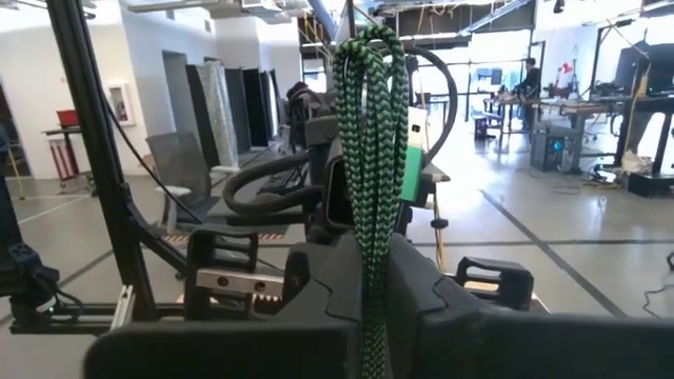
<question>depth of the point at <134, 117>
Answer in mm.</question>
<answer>5052 mm</answer>
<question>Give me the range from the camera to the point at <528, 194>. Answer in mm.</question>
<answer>3677 mm</answer>
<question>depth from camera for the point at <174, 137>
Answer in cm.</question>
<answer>261.8 cm</answer>
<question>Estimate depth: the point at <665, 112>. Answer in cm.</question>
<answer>336.5 cm</answer>
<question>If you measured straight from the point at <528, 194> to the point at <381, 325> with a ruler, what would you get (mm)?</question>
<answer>4148 mm</answer>
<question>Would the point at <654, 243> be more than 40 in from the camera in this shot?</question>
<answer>yes</answer>
